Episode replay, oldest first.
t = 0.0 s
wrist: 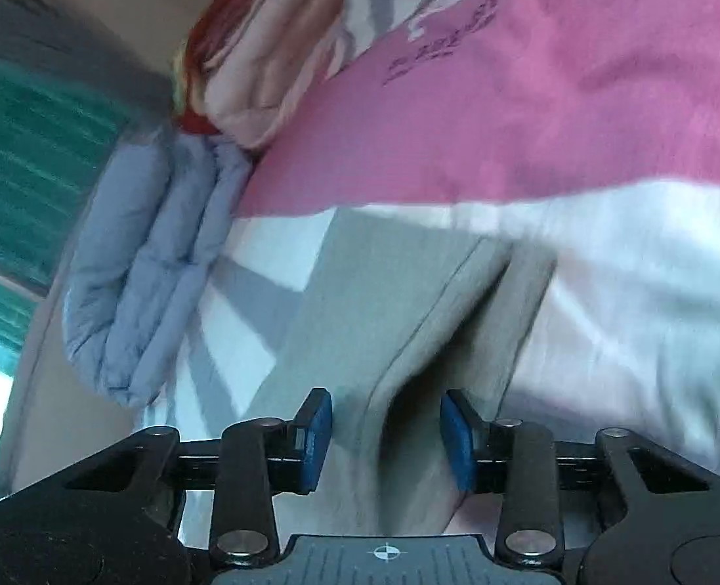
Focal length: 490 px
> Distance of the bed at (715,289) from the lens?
8.4 centimeters from the camera.
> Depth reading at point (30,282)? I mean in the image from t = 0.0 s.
It's roughly 152.6 centimeters from the lens.
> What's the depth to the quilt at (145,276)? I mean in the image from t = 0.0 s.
The depth is 83.3 centimeters.
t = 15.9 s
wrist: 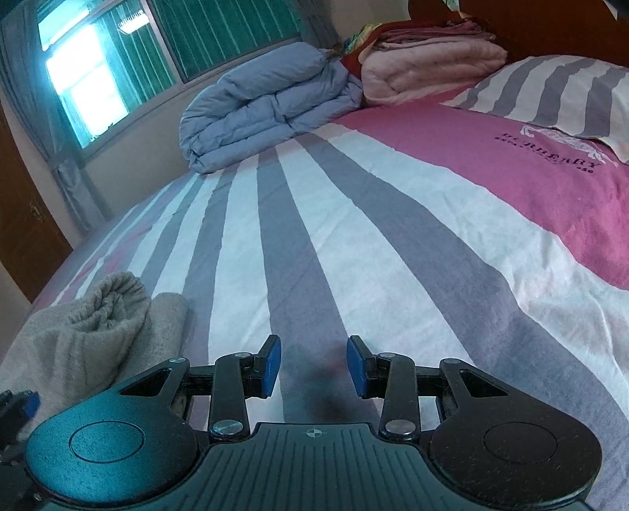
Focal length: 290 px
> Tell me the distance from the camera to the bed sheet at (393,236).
It's roughly 22.0 centimeters from the lens.
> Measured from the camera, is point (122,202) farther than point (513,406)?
Yep.
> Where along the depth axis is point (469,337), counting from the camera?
Depth: 13.3 centimeters.
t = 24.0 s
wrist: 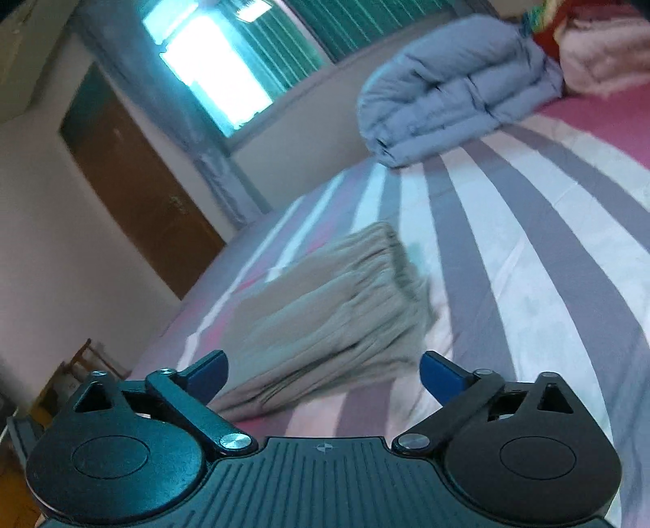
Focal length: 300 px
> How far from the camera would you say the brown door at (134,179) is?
Maybe 180.8 centimeters.
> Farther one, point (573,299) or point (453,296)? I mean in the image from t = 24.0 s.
Point (453,296) is more distant.
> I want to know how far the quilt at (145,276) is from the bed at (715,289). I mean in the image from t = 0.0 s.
Approximately 88.5 centimeters.
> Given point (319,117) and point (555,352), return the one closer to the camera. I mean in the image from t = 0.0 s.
Should be point (555,352).
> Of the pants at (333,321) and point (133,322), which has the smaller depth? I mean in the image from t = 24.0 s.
I'd say the pants at (333,321).
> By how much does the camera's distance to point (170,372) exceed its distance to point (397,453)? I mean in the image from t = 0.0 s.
Estimated 64.8 centimeters.
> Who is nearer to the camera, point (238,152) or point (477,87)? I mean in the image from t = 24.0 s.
Point (477,87) is the nearer one.
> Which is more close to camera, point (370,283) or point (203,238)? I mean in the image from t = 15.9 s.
Point (370,283) is in front.
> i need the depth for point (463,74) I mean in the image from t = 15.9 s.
Its depth is about 62.7 centimeters.
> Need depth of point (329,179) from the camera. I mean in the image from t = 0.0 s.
Point (329,179) sits about 38.8 centimeters away.
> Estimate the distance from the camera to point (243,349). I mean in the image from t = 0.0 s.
Estimated at 40.0 centimeters.
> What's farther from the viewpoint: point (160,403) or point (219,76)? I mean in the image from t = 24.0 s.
Point (219,76), by depth.
